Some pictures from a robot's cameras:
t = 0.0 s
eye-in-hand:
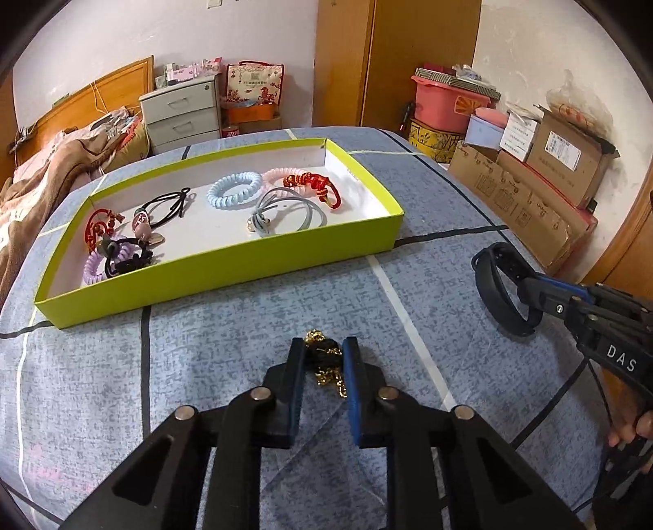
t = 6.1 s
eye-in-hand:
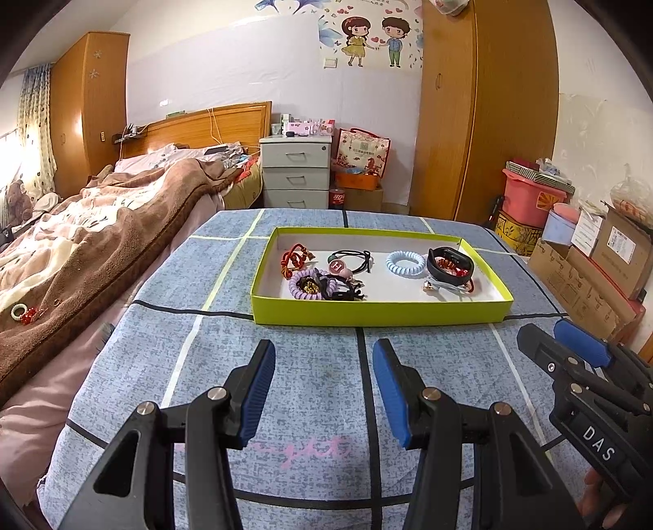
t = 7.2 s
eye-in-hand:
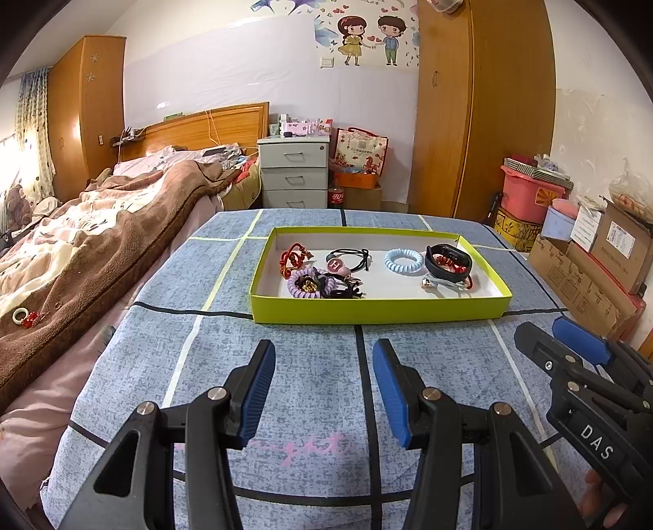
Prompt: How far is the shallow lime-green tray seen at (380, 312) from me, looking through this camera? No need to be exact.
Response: 221 millimeters

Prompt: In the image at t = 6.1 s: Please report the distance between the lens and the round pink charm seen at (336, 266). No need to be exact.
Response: 295 millimeters

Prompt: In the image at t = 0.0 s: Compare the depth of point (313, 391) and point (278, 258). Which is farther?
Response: point (278, 258)

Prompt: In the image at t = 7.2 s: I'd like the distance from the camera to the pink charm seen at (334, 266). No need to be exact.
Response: 296 millimeters

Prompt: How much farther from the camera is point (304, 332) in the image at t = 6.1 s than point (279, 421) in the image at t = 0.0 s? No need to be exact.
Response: 156 millimeters

